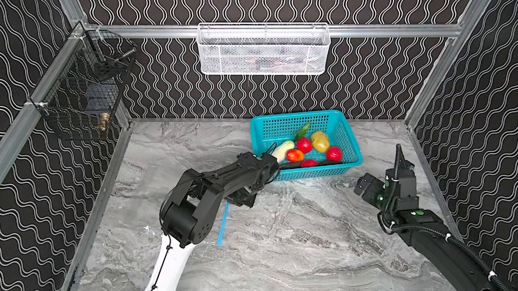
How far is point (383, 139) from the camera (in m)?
1.175
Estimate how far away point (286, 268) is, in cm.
86.4
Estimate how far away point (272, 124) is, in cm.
111.6
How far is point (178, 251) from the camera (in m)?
0.600
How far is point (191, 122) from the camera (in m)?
1.225
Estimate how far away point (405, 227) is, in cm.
62.3
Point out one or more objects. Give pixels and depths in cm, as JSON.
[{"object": "dark red apple toy", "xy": [305, 145], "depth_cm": 108.3}, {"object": "yellow potato toy", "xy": [319, 141], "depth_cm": 110.3}, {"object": "red orange tomato toy", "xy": [293, 155], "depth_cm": 104.9}, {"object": "green leafy vegetable toy", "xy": [301, 134], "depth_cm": 111.6}]
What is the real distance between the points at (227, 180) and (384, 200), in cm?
39.4
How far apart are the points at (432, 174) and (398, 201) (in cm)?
58.5
